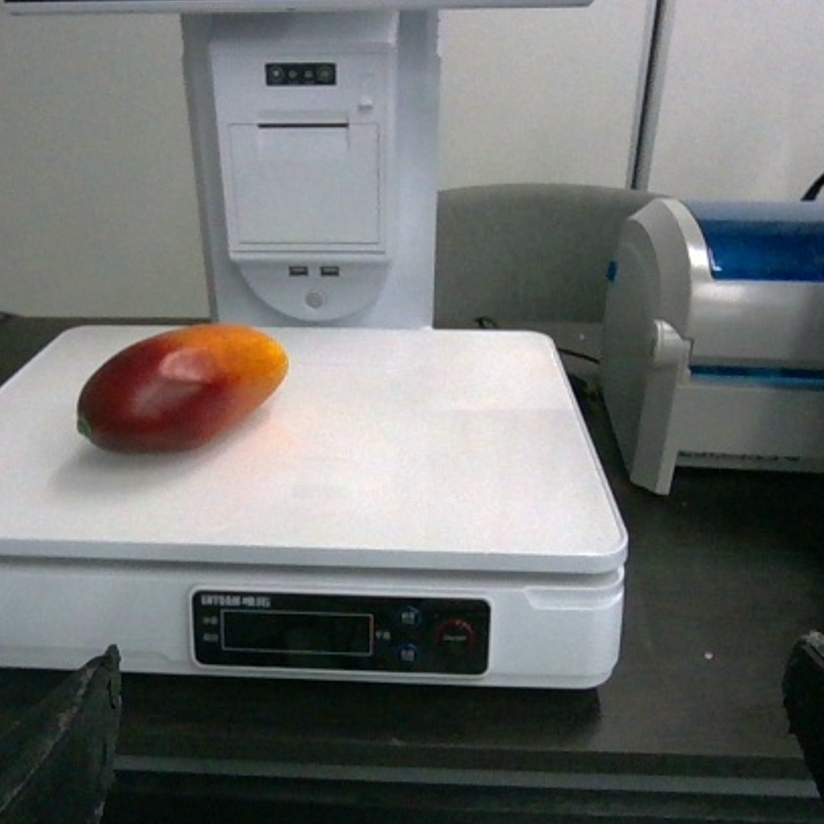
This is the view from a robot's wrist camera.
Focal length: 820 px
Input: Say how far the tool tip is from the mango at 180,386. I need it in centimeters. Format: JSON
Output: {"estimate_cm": 32.2}
